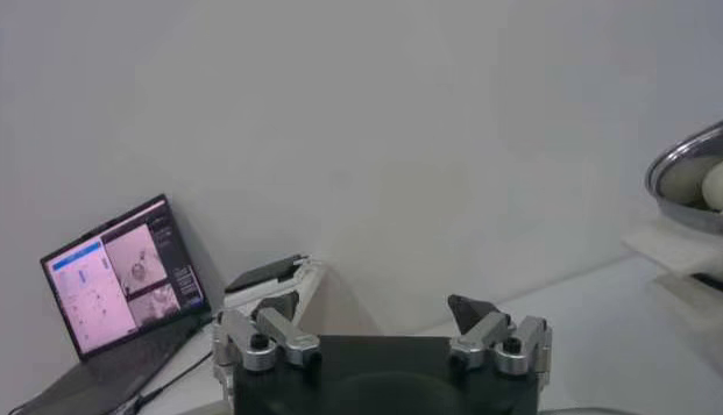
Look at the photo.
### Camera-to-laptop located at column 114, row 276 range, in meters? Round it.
About 0.81 metres.

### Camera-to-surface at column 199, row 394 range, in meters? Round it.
About 0.45 metres.

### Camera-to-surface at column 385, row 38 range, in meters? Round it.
About 0.62 metres.

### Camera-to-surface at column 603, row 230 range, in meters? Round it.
About 0.64 metres.

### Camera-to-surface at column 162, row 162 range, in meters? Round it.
About 0.75 metres.

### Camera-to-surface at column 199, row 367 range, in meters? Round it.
About 0.52 metres.

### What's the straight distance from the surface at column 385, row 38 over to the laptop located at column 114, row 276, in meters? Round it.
About 0.73 metres.

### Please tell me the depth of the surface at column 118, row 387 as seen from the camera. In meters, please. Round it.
About 0.58 metres.

